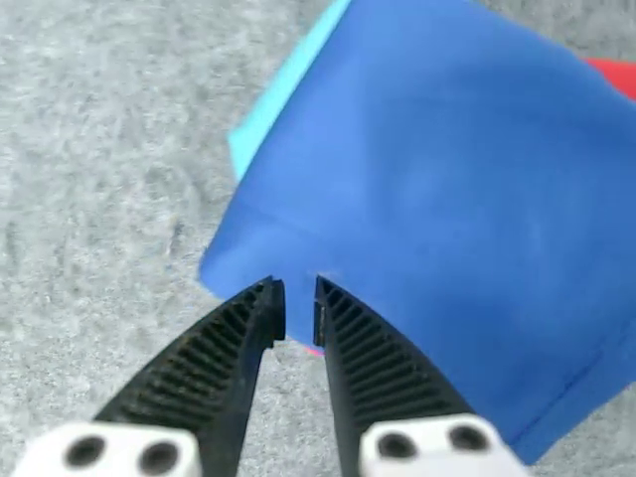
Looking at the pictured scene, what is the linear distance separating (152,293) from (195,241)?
0.039 meters

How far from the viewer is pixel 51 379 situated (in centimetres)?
26.5

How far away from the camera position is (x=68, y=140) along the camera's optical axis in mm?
235

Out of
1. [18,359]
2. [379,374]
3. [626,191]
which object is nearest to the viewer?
[379,374]

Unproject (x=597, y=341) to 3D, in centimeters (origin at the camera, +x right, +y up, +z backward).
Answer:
(11.4, -4.3, -18.0)

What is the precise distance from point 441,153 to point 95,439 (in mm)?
148

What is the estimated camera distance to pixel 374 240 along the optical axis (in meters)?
0.181

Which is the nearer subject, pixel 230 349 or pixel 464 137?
pixel 230 349

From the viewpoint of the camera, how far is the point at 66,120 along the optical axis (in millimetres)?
233

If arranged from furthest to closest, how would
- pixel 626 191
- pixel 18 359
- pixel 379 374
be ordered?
1. pixel 18 359
2. pixel 626 191
3. pixel 379 374

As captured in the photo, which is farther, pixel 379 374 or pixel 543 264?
pixel 543 264

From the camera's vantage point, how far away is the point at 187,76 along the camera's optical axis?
22.6 centimetres

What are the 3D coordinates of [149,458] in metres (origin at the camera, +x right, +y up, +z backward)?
(-0.026, -0.036, -0.073)

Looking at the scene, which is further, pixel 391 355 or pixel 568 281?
pixel 568 281

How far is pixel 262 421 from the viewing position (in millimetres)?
266

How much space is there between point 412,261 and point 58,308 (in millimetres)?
200

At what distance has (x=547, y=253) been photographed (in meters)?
0.176

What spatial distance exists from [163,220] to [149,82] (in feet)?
0.230

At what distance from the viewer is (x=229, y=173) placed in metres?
0.235

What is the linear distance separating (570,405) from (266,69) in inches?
8.00

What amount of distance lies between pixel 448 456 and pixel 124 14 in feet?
0.771

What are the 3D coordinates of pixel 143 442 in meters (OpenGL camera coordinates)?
(-0.027, -0.034, -0.074)

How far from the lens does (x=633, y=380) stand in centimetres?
18.1
